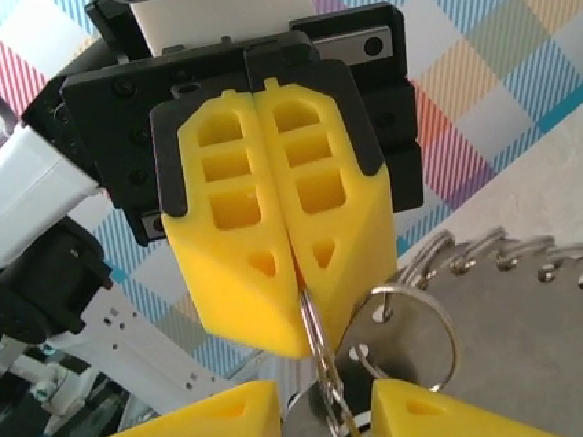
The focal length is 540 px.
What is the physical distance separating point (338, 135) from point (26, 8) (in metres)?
0.711

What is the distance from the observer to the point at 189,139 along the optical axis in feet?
0.417

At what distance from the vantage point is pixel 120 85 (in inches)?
5.86

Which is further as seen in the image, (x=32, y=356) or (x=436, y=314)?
(x=32, y=356)

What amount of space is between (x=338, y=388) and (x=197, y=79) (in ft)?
0.301

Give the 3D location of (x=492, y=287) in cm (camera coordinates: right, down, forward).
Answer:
(4.8, 1.6, 12.6)

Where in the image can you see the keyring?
(451, 348)

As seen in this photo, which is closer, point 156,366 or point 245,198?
point 245,198

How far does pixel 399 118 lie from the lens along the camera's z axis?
0.173 meters

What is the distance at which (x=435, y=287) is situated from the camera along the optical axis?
0.398 ft

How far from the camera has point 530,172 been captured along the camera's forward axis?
68.2cm

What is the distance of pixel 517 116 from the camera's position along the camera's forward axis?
76.3 centimetres

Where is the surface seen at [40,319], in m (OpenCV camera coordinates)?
(-0.201, 0.081, 0.444)

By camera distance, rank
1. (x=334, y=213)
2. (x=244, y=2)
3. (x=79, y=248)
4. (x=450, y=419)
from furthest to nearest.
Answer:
(x=79, y=248) → (x=244, y=2) → (x=334, y=213) → (x=450, y=419)

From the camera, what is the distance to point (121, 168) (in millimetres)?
163

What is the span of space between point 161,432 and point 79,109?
10.4 centimetres

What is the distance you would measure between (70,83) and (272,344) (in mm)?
90

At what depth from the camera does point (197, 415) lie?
0.079 meters
